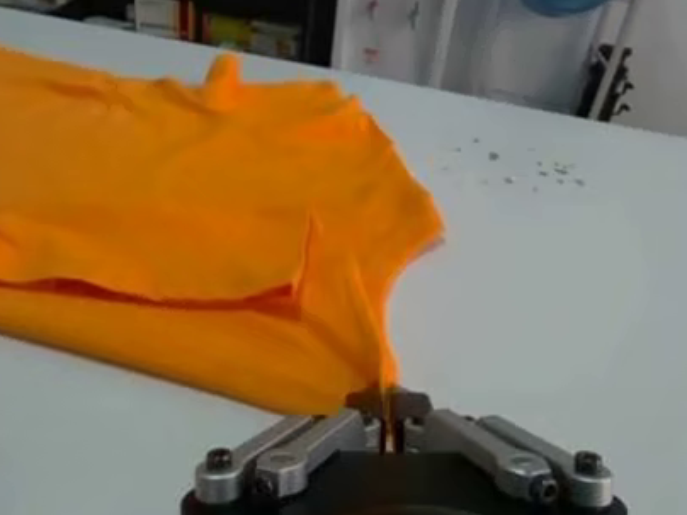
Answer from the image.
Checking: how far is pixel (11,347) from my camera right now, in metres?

0.234 m

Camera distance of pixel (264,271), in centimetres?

29.3 cm

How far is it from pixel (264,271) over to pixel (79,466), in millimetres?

129 mm

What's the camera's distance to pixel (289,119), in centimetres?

45.5 cm

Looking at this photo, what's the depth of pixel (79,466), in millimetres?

194 mm

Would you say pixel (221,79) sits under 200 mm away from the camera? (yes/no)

no

